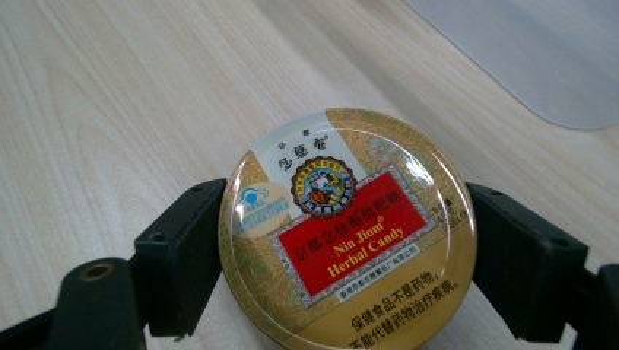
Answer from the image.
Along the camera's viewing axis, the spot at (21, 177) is 13.6 centimetres out.
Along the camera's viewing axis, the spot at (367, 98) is 14.6 centimetres out.
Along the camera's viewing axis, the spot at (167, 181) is 13.4 centimetres out.
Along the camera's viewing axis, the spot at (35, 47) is 16.0 centimetres out.
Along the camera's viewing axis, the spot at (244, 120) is 14.3 centimetres out.
